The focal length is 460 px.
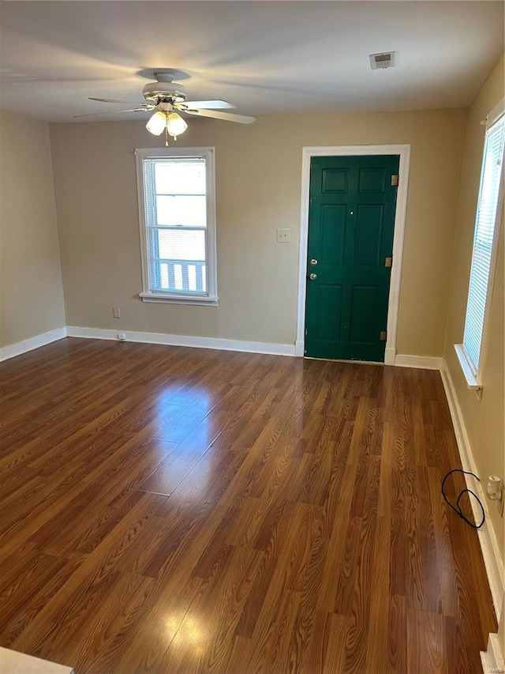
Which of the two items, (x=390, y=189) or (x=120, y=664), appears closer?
(x=120, y=664)

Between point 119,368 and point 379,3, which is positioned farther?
point 119,368

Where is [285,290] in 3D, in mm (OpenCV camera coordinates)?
(356, -506, 5008)

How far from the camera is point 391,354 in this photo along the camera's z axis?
4.82 metres

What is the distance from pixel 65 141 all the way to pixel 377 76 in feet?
12.1

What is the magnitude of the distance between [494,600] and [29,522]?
7.09 ft

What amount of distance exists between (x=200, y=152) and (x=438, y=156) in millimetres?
2373

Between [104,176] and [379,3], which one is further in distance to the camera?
[104,176]

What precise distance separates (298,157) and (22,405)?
344 centimetres

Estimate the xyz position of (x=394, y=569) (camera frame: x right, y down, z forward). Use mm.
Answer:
(629, 1030, 2045)

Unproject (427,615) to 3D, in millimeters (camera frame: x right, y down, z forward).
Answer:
(686, 1094, 1809)

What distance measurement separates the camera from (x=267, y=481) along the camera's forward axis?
273 centimetres

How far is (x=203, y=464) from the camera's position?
2912mm

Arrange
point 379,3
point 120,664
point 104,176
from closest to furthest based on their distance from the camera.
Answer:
point 120,664 < point 379,3 < point 104,176

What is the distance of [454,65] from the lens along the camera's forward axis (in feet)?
9.70

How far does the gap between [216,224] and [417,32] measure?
2926mm

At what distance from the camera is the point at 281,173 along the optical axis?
472 cm

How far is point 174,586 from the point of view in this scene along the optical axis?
6.40 feet

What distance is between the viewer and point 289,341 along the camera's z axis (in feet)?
16.9

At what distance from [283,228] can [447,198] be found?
5.27 feet

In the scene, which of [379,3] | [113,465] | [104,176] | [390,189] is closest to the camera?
[379,3]

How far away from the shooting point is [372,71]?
10.2 feet

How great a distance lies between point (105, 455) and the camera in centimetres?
300
